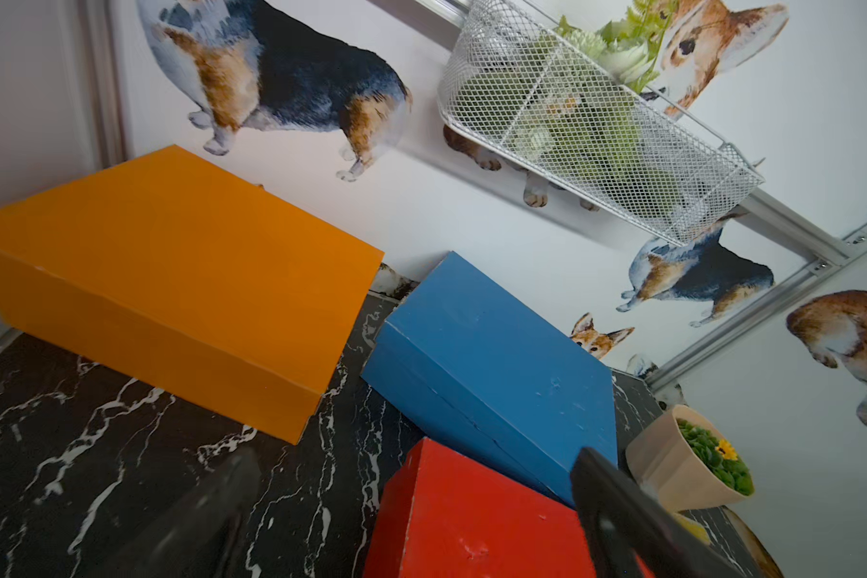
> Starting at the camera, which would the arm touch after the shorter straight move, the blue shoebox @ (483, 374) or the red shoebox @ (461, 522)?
the red shoebox
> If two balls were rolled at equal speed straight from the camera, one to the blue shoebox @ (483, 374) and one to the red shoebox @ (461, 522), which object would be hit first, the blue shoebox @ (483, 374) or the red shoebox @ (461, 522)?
the red shoebox
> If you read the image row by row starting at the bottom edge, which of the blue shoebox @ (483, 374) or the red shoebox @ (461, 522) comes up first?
the red shoebox
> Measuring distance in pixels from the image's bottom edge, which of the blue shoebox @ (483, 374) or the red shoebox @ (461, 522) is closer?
the red shoebox
